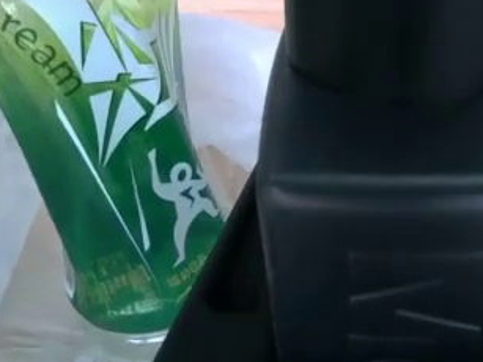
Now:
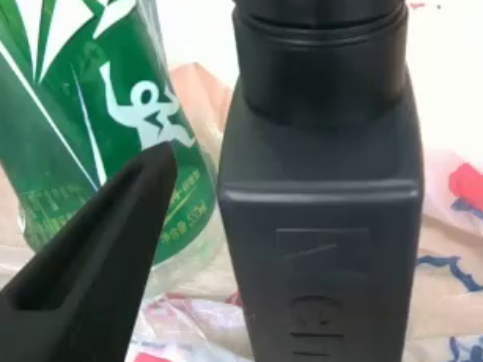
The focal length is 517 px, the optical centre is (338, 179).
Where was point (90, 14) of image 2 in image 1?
[143, 113]
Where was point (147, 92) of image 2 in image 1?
[183, 171]
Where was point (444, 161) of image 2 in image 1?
hidden
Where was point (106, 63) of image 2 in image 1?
[153, 150]
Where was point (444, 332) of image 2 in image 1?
out of view
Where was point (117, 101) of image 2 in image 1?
[160, 179]
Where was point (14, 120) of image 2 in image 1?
[78, 198]
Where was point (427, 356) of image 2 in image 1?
out of view
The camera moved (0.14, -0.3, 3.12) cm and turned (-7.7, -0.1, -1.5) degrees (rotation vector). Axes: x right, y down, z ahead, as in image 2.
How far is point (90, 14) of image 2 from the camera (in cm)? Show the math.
Match in image 1: (143, 113)
Lens distortion: small
Corrected for the turn = (143, 113) rotated by (7.7, 0.1, 1.5) degrees = (141, 36)
Parallax in x = 141 − 90 = 51 px
Pixels from centre = 141 − 338 = -197 px
Depth = (focal length × move right − pixels from centre × move ahead) ÷ parallax = (517 × 0.14 − (-197) × 3.12) ÷ 51 = (72.38 − (-614.64)) ÷ 51 = 687.02 ÷ 51 = 13.5 cm
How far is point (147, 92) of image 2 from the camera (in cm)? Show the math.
Match in image 1: (183, 171)
Lens distortion: small
Corrected for the turn = (183, 171) rotated by (7.7, 0.1, 1.5) degrees = (183, 97)
Parallax in x = 183 − 147 = 36 px
Pixels from centre = 183 − 338 = -155 px
Depth = (focal length × move right − pixels from centre × move ahead) ÷ parallax = (517 × 0.14 − (-155) × 3.12) ÷ 36 = (72.38 − (-483.6)) ÷ 36 = 555.98 ÷ 36 = 15.4 cm
